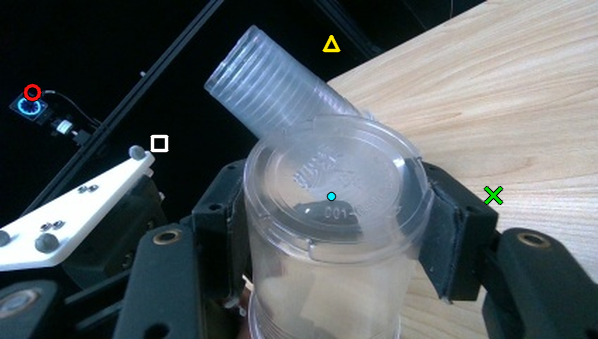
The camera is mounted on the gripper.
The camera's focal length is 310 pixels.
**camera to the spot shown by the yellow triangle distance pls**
Along the camera's viewing axis, the spot shown by the yellow triangle is 1455 millimetres out.

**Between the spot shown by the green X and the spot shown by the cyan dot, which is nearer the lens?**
Looking at the spot shown by the cyan dot and the spot shown by the green X, the camera sits closer to the spot shown by the cyan dot.

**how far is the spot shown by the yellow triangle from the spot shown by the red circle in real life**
A string stretched from the spot shown by the red circle to the spot shown by the yellow triangle would measure 1180 millimetres.

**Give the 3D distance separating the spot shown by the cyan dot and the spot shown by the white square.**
The straight-line distance between the spot shown by the cyan dot and the spot shown by the white square is 1195 millimetres.

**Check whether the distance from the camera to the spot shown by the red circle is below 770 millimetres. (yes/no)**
No.

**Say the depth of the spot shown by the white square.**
The range from the camera to the spot shown by the white square is 1149 millimetres.

